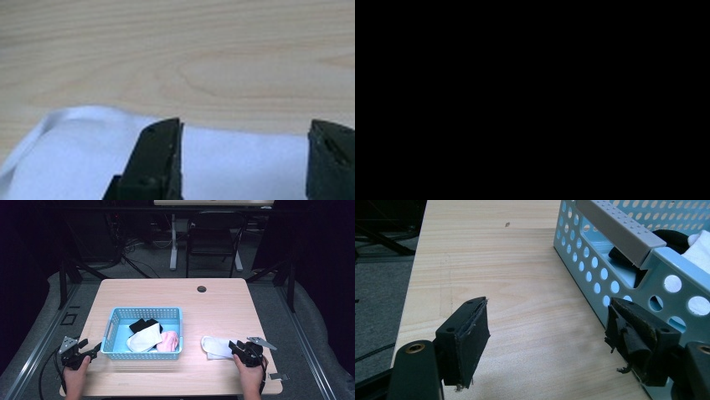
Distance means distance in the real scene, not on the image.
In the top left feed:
Euclidean the point at 233,176–the point at 0,69: 0.177 metres
camera depth of the point at 0,69: 0.263 metres
viewer distance to the point at 34,72: 0.250 metres
